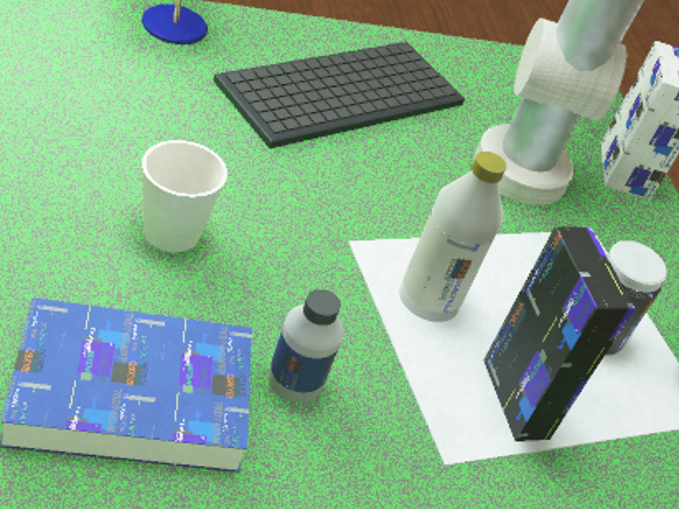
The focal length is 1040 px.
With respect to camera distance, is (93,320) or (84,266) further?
(84,266)

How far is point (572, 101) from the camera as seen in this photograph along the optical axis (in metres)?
1.140

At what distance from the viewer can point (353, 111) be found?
124.6 centimetres

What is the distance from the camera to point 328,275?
41.77 inches

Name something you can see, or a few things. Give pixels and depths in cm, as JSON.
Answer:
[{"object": "book", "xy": [129, 387], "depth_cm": 86.2}, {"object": "bottle", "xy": [455, 241], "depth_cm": 97.4}, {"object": "cup", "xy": [178, 211], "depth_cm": 97.9}]

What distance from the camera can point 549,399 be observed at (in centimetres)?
92.4

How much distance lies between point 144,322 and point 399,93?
52.5 cm

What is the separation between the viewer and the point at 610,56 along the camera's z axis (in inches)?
44.04

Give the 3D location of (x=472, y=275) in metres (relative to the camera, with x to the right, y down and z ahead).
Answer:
(0.130, 0.021, 1.014)

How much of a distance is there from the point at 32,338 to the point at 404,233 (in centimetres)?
42.9

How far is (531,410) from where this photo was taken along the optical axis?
936 millimetres

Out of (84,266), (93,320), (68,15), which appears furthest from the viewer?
(68,15)

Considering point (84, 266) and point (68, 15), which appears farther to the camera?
point (68, 15)

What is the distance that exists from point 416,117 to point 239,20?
26.8 cm

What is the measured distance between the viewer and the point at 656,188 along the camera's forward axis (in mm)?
1288

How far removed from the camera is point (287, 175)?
3.794 feet

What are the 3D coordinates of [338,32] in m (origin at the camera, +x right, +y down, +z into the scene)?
(-0.001, -0.301, 1.396)

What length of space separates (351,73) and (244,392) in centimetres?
54.8
